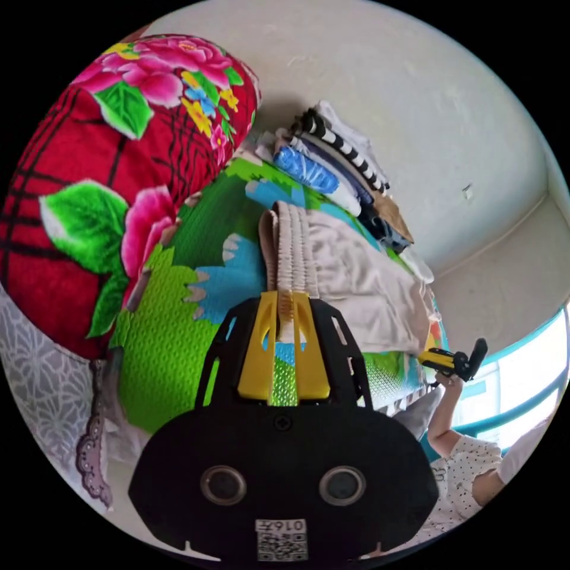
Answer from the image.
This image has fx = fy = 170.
- Say whether the spot at x=348, y=379 is located less than 20 cm from the camera that shot this. Answer in JSON.
- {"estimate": true}
- Please identify which of the spot at x=190, y=347 and the spot at x=159, y=162 is nearest the camera. Answer in JSON.
- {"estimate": "spot at x=159, y=162"}
- Note to self: check how much farther the spot at x=209, y=166 is from the camera than the spot at x=176, y=323. Give it in centimeters. Answer in JSON.
- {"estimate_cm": 5.6}
